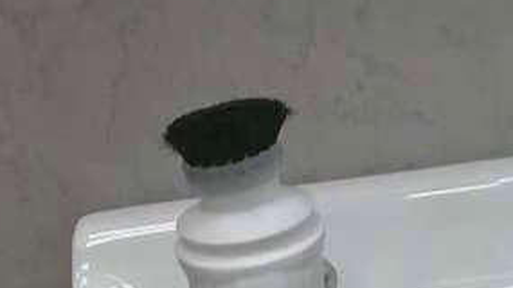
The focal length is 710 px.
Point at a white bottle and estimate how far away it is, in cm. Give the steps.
Location: (252, 260)
Opposite edges: (180, 264), (323, 226)
Apparent size = √((323 − 180)² + (264 − 226)²) = 148 px
Physical size ≈ 3.7 cm
Depth = focal length × physical size / apparent size = 710 × 3.7 / 148 = 17.8 cm
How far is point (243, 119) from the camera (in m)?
0.173
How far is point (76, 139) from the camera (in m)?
0.337
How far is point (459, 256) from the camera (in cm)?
31.3
